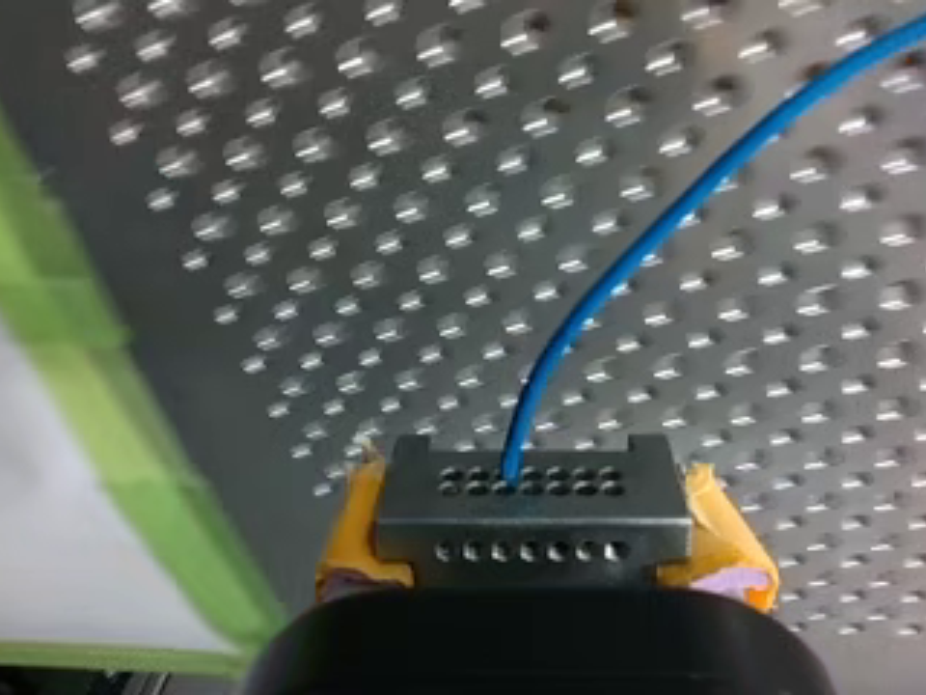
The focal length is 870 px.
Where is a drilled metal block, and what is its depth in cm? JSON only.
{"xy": [577, 528], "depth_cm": 11.1}
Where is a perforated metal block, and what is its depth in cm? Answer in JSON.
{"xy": [357, 178], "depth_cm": 22.6}
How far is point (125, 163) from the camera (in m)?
0.234
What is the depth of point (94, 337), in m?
0.281
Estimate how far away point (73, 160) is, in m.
0.237
